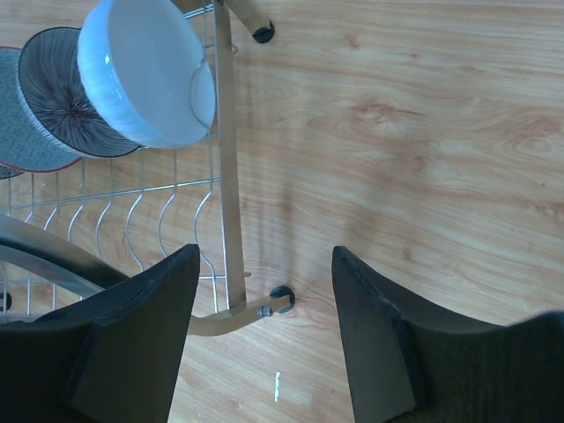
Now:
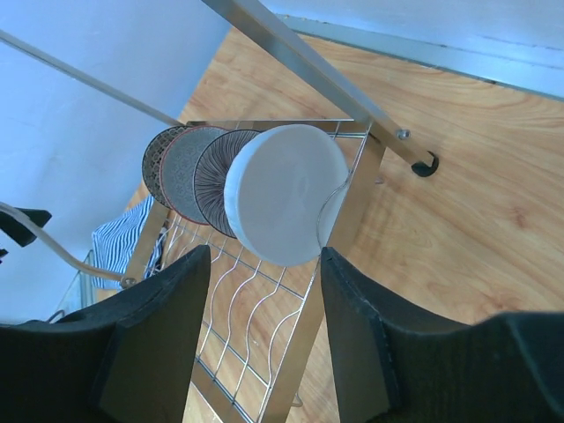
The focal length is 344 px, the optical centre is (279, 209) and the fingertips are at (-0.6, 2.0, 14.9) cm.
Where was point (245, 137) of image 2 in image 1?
[59, 39]
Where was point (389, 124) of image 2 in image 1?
out of view
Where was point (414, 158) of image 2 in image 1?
[257, 21]
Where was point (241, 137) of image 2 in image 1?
[56, 41]
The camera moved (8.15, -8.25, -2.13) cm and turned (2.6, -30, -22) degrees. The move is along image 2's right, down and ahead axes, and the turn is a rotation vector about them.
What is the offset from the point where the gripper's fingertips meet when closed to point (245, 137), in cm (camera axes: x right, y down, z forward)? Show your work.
In image 1: (59, 39)
Lens distortion: small
Without the rotation = (59, 39) rotated by (-2.6, 30, 22) degrees = (324, 48)
Parallax in y = 48 − 137 = -89 px
Pixels from centre = 48 − 209 = -161 px
Depth = (focal length × move down − pixels from centre × move ahead) / parallax = (344 × (-8.25) − (-161) × (-2.13)) / (-89) = (-2838 − 342.93) / (-89) = -3180.93 / (-89) = 35.7 cm
Right of the camera = (x − centre x) × depth / focal length = (245 − 279) × 35.7 / 344 = -3.5 cm
Down from the camera = (y − centre y) × depth / focal length = (137 − 209) × 35.7 / 344 = -7.5 cm
Offset = (right, down, depth) − fingertips = (-3.5, -7.5, 35.7) − (-0.6, 2.0, 14.9) = (-2.9, -9.5, 20.8) cm
Between the fingers? no
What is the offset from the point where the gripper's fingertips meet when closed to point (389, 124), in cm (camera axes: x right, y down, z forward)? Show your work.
In image 1: out of view, so can't triangulate
Estimated depth ≈ 26.2 cm
Right of the camera = (x − centre x) × depth / focal length = (389 − 279) × 26.2 / 344 = 8.4 cm
Down from the camera = (y − centre y) × depth / focal length = (124 − 209) × 26.2 / 344 = -6.5 cm
Offset = (right, down, depth) − fingertips = (8.4, -6.5, 26.2) − (-0.6, 2.0, 14.9) = (9.0, -8.5, 11.3) cm
Between the fingers? no
